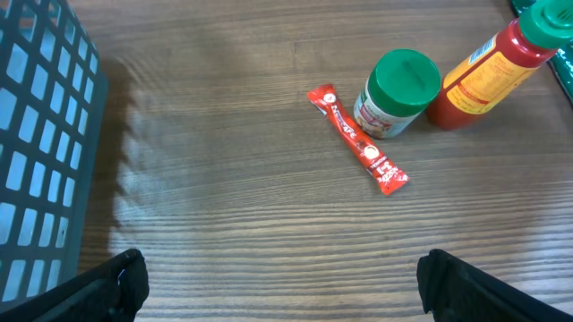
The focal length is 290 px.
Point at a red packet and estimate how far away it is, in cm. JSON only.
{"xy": [390, 177], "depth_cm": 32.4}
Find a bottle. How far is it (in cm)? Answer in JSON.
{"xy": [480, 81], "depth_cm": 27.9}
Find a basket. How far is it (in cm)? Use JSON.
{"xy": [52, 77], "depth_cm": 24.1}
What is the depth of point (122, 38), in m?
0.388
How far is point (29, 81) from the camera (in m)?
0.214
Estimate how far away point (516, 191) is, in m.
0.337
